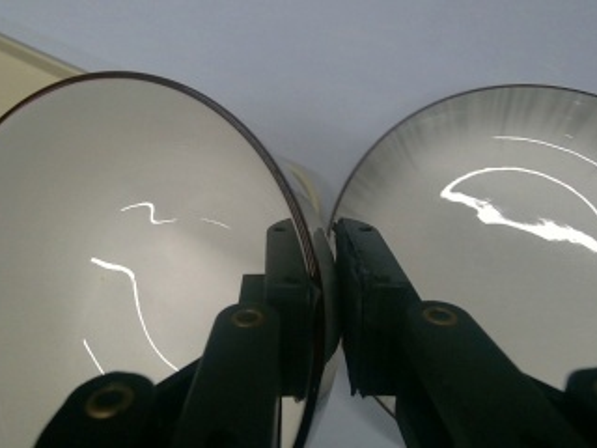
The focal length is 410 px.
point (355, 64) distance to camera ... 26 cm
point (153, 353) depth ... 15 cm
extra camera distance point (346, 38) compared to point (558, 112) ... 6 cm
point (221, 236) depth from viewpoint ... 13 cm
